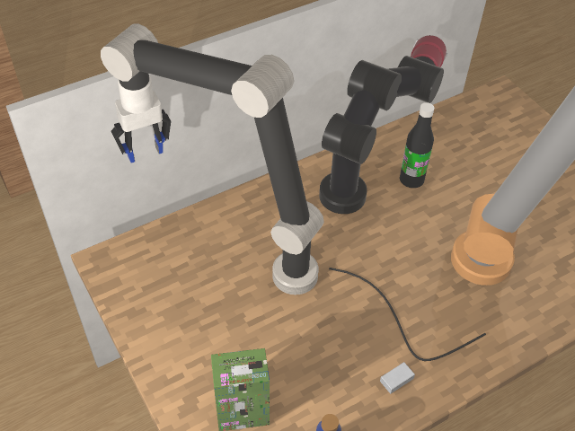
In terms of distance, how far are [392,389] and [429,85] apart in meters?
0.680

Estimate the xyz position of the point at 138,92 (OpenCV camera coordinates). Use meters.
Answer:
(-0.284, -0.236, 1.479)

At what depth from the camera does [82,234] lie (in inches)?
74.18

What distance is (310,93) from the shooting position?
77.34 inches

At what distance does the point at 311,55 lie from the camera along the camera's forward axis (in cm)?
186.7

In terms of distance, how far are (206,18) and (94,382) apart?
1798mm

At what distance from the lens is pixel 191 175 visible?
194.4 cm

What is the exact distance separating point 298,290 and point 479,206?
1.363 feet

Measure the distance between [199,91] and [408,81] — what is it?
0.470m

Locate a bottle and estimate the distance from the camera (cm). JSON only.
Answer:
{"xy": [418, 149], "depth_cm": 174.0}

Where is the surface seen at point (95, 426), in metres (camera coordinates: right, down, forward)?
(-0.548, 0.605, 2.210)

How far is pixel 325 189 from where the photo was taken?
178.5 cm

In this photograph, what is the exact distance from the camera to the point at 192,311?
1.609 m

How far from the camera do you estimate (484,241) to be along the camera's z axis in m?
1.572

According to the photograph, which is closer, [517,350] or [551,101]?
[517,350]

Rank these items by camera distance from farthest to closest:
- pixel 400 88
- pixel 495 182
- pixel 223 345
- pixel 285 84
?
pixel 495 182 → pixel 400 88 → pixel 223 345 → pixel 285 84

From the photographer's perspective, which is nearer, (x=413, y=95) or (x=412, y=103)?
(x=413, y=95)

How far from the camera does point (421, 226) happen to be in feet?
5.791
